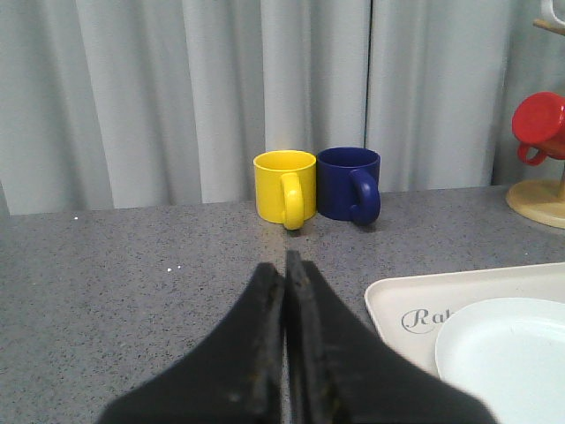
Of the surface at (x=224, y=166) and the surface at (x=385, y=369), the surface at (x=385, y=369) is higher.
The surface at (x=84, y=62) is 21 cm above the tabletop.
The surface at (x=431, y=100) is 14 cm above the tabletop.
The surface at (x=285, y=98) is 16 cm above the tabletop.
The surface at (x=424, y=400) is 23 cm above the tabletop.
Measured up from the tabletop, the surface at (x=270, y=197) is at 4 cm.
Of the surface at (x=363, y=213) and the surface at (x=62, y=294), the surface at (x=62, y=294) is lower.
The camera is 28 cm above the tabletop.
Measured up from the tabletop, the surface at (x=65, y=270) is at 0 cm.
